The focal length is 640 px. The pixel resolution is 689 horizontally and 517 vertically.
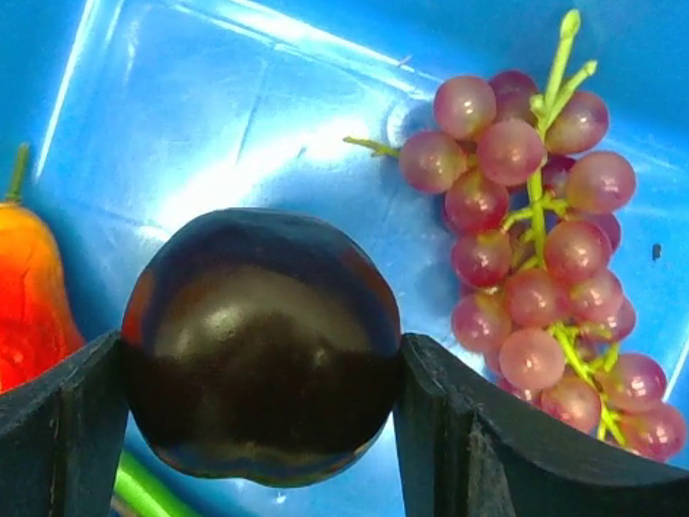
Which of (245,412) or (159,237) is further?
(159,237)

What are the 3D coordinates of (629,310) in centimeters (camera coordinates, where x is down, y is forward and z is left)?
(1.7, 20.8, -9.1)

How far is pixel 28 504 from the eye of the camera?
8.4cm

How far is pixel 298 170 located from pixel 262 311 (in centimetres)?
11.0

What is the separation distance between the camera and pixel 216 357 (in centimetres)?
11.4

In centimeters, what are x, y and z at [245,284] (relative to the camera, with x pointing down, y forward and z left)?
(0.5, 11.7, 1.9)

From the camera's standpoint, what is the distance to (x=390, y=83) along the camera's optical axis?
21.7 centimetres

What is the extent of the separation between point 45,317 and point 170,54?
96 mm

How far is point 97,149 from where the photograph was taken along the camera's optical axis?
21.2cm

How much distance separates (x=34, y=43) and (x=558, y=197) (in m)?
0.17

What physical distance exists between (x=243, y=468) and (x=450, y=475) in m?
0.04

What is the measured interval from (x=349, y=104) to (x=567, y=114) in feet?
0.23

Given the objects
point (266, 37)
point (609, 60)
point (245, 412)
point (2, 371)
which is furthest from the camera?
point (266, 37)

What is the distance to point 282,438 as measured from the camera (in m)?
0.12

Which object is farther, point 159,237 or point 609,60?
point 159,237

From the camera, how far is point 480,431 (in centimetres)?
8.8

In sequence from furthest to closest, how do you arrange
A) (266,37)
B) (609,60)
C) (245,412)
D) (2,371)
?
(266,37) > (609,60) > (2,371) > (245,412)

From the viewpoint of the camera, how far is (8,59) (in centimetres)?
18.2

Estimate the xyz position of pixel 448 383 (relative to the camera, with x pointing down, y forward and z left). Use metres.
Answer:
(0.021, 0.109, -0.018)

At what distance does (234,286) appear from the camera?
11.7cm

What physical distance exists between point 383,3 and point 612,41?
0.07m

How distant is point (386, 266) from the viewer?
225 millimetres

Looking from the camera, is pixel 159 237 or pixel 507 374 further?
pixel 159 237
